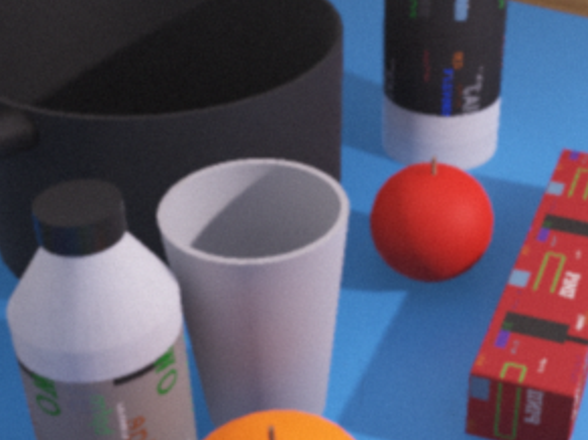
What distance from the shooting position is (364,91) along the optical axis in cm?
74.3

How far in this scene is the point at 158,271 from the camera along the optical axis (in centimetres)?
39.8

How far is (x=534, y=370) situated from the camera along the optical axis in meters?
0.442

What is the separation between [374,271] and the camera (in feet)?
1.865

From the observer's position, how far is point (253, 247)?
1.566ft

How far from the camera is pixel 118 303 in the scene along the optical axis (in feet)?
1.247

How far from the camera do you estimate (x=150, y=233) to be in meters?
0.517

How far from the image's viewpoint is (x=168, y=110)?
0.695 metres

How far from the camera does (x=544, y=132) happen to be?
2.258 feet
